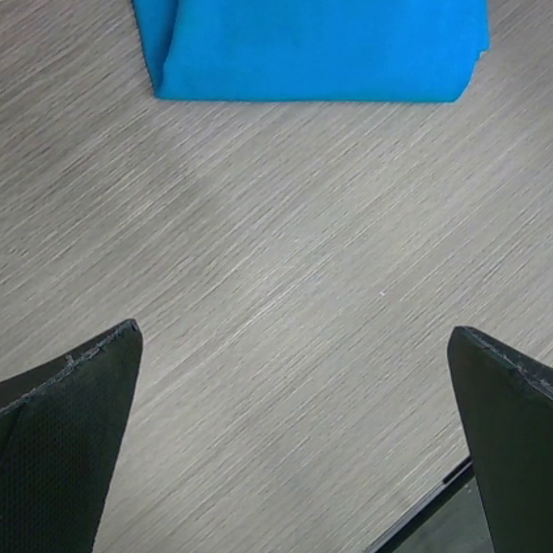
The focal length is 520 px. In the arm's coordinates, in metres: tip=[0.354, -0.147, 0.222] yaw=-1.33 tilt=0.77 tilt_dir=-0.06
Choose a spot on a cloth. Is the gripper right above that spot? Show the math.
Cloth: at (240, 25)
Spot straight below the gripper: (216, 249)
Error right in the image ≈ 0.014 m
Error up in the image ≈ 0.137 m
Image right, in the arm's axes = (cos(yaw), sin(yaw)) = (cos(-1.33), sin(-1.33)) = (0.238, -0.971)
Image up, in the arm's axes = (-sin(yaw), cos(yaw)) = (0.971, 0.238)
Move = error right * image right + error up * image up = 0.014 * (0.238, -0.971) + 0.137 * (0.971, 0.238) = (0.136, 0.019) m
Target = tip + move = (0.354, -0.147) + (0.136, 0.019) = (0.490, -0.128) m
Length of the move = sqrt(0.136^2 + 0.019^2) = 0.137 m
Lined up (within 0.02 m)? 0.137 >= 0.02, so no
